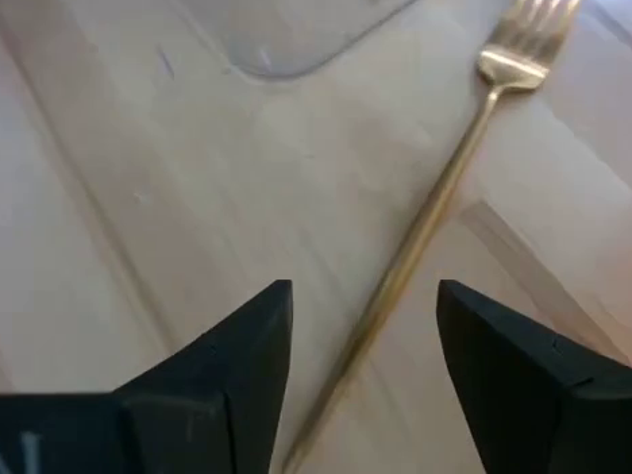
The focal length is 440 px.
Figure out whether the gold fork at column 444, row 205 lies left or right of the hand.
Right!
In the direction the gripper is pointing, how far off is the gold fork at column 444, row 205 in centimeters? Round it.
About 6 cm along the axis.
